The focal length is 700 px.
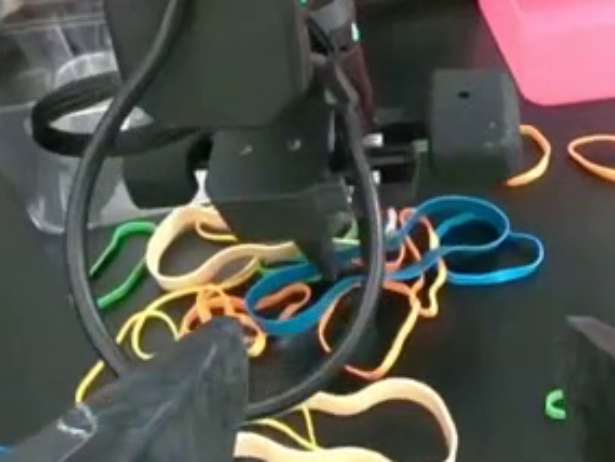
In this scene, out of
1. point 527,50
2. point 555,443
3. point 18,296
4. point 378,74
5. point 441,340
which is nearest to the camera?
point 555,443

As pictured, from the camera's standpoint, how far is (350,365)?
363mm

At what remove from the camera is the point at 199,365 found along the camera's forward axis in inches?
3.37

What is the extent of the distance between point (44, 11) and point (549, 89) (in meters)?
0.43

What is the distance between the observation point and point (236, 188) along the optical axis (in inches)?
10.43

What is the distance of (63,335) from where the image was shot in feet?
1.33

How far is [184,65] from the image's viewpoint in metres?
0.21

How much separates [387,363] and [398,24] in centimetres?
35.3

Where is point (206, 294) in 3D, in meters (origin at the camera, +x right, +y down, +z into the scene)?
(-0.057, 0.037, 0.407)

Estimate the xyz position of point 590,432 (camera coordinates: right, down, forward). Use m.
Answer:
(0.039, 0.028, 0.094)

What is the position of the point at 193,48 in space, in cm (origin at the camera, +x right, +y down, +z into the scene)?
(-3.4, -5.4, 21.1)

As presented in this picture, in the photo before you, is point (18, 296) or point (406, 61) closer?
point (18, 296)

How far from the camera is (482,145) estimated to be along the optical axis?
0.28m

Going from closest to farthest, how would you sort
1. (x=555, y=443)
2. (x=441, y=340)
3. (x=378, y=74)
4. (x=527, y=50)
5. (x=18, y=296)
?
(x=555, y=443) < (x=441, y=340) < (x=18, y=296) < (x=527, y=50) < (x=378, y=74)

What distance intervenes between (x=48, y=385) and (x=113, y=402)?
0.33 meters

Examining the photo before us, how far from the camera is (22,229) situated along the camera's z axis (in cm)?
48.0

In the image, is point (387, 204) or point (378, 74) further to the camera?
point (378, 74)

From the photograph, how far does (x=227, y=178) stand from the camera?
26.7 cm

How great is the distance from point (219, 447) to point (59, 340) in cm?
34.0

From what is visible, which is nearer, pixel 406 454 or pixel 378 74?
pixel 406 454

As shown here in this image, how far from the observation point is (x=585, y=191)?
431 millimetres

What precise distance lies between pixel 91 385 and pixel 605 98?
1.283ft

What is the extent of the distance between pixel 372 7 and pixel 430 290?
34.2cm
